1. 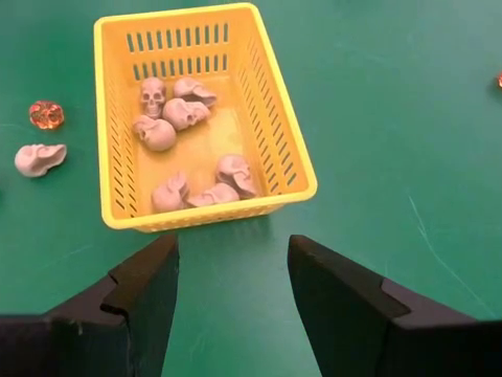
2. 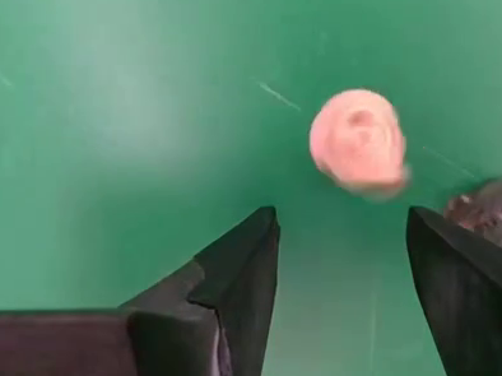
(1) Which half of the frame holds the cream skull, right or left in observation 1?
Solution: left
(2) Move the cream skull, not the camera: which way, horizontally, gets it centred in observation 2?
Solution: left
